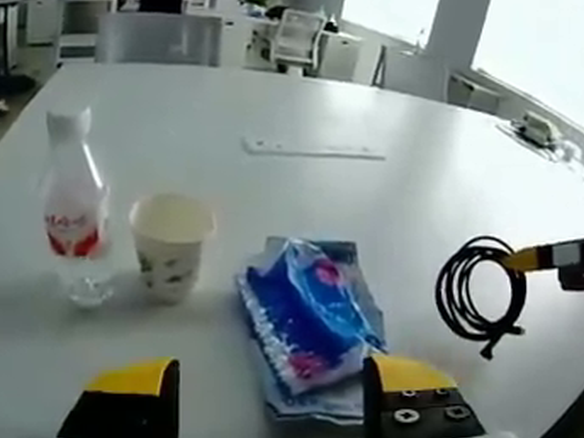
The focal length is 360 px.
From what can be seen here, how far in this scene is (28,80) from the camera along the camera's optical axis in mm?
2454

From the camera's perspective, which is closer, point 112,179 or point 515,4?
point 112,179

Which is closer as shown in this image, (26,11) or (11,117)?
(11,117)

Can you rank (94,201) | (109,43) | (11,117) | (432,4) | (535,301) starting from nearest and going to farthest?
1. (94,201)
2. (535,301)
3. (109,43)
4. (11,117)
5. (432,4)

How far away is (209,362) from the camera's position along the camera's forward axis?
0.891 ft

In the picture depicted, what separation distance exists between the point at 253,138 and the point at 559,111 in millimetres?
2572

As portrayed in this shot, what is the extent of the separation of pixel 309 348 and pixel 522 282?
0.789 ft

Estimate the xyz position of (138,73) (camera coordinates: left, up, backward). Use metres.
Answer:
(0.419, 0.397, -0.863)

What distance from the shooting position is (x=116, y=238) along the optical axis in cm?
35.7

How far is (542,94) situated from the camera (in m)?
2.15

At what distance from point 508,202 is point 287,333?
25.63 inches

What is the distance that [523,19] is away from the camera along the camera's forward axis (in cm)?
211.8

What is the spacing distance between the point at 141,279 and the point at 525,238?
0.65 m

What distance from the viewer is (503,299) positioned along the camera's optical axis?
1.380 feet

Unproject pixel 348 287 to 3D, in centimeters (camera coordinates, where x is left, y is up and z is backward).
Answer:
(-6.0, -7.2, -37.0)

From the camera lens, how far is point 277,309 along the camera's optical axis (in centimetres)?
30.2

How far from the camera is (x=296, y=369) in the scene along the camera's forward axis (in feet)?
0.86

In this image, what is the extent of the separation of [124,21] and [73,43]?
155.9 centimetres

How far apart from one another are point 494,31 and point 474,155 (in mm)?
2381

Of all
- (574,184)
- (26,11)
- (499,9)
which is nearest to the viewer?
(574,184)

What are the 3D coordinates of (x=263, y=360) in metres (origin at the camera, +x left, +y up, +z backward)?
(0.022, -0.115, -0.275)

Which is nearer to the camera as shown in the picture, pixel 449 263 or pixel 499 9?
pixel 449 263

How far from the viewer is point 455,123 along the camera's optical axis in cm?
119.6
